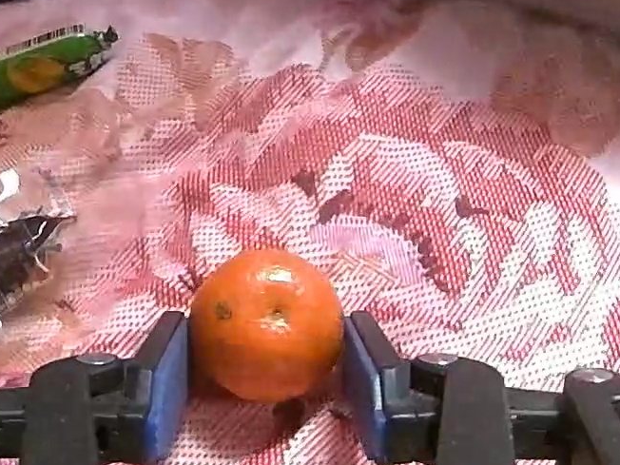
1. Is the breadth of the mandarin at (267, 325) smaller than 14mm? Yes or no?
No
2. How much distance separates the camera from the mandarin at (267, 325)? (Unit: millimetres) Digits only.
133
